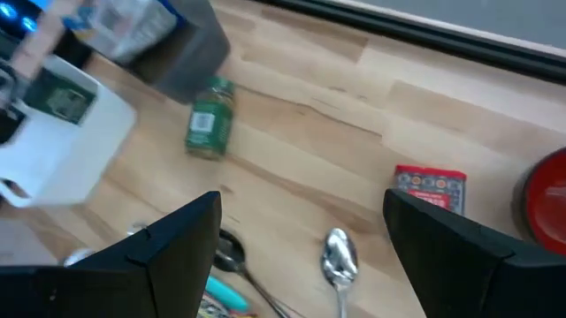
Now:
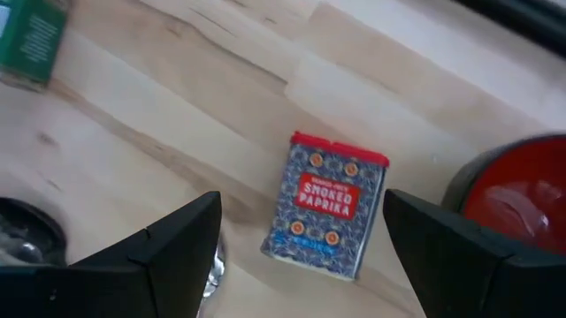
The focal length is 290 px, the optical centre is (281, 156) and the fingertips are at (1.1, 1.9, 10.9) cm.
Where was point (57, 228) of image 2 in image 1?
[242, 246]
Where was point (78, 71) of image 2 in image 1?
[242, 146]
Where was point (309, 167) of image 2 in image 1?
[411, 185]
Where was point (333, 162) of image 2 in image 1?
[428, 181]
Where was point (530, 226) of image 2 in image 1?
out of view
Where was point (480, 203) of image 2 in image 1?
[543, 199]
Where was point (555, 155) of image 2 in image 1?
out of view
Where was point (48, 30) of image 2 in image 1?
[226, 123]
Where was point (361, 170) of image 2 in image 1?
[448, 183]
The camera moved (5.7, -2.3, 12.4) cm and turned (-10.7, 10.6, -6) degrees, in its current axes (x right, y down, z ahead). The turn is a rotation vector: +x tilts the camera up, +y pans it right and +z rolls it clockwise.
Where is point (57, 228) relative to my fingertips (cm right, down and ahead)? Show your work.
Same point in image 1: (242, 246)
Lens distortion: small
With the camera's turn undone = (242, 246) rotated by (10.7, -10.6, 6) degrees = (181, 185)
Parallax in x = 181 - 57 = 124 px
Pixels from centre = 181 - 281 = -100 px
Depth = (focal length * move right - pixels from centre * move ahead) / parallax = (290 * 5.7 - (-100) * 12.4) / 124 = (1653 - (-1240)) / 124 = 2893 / 124 = 23.3 cm
Right of the camera ~ -18.3 cm
Down from the camera ~ 5.9 cm
From the fingertips = (right, down, depth) - fingertips = (-18.3, 5.9, 23.3) - (1.1, 1.9, 10.9) = (-19.4, 4.0, 12.4) cm
Between the fingers? no
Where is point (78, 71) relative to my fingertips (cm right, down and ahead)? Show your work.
Same point in image 1: (242, 146)
Lens distortion: small
With the camera's turn undone = (242, 146) rotated by (10.7, -10.6, 6) degrees = (188, 82)
Parallax in x = 188 - 78 = 110 px
Pixels from centre = 188 - 281 = -93 px
Depth = (focal length * move right - pixels from centre * move ahead) / parallax = (290 * 5.7 - (-93) * 12.4) / 110 = (1653 - (-1153.2)) / 110 = 2806.2 / 110 = 25.5 cm
Right of the camera ~ -18.1 cm
Down from the camera ~ -7.6 cm
From the fingertips = (right, down, depth) - fingertips = (-18.1, -7.6, 25.5) - (1.1, 1.9, 10.9) = (-19.2, -9.5, 14.6) cm
Between the fingers? no
